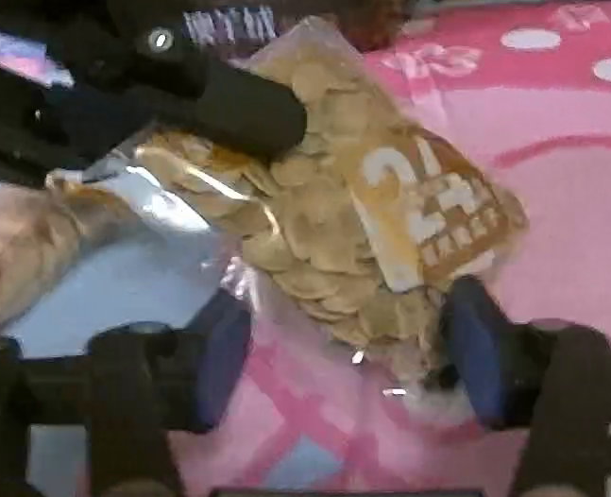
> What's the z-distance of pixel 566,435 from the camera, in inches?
2.8 inches
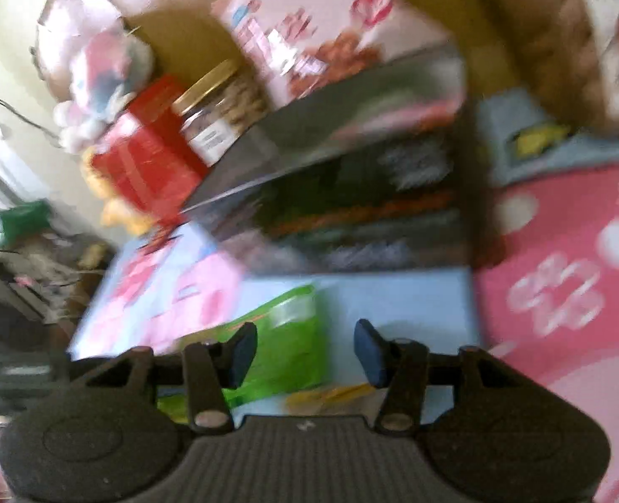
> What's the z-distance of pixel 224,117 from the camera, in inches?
11.6 inches
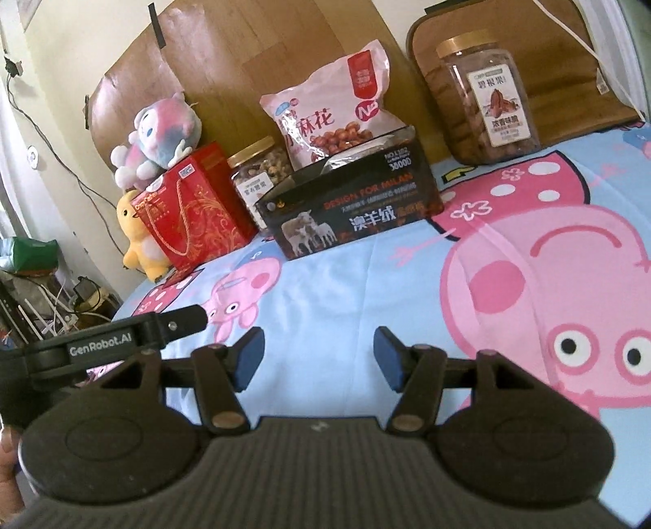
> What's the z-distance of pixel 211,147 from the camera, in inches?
20.2 inches
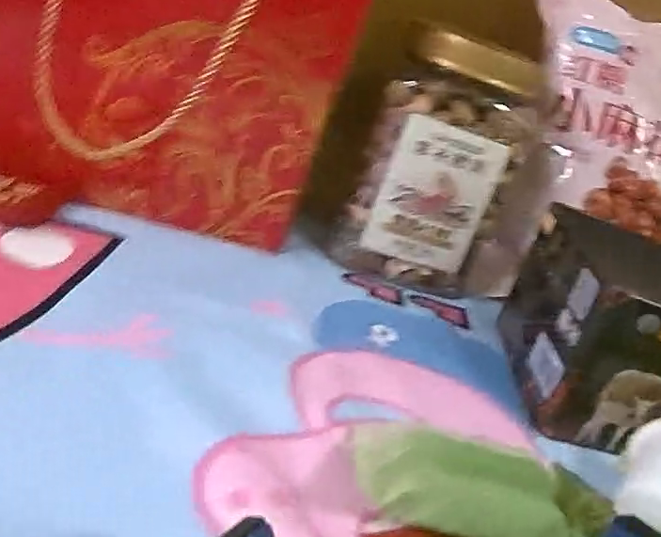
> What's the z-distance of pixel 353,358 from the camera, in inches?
12.9 inches
